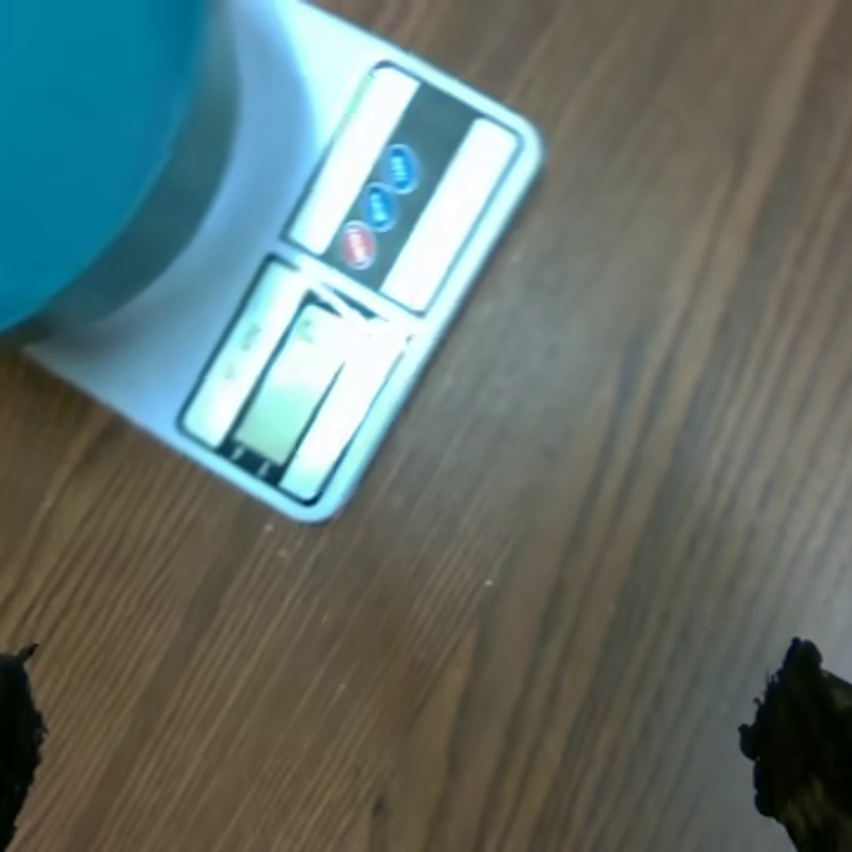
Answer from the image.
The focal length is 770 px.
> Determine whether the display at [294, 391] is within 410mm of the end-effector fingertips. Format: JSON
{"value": true}
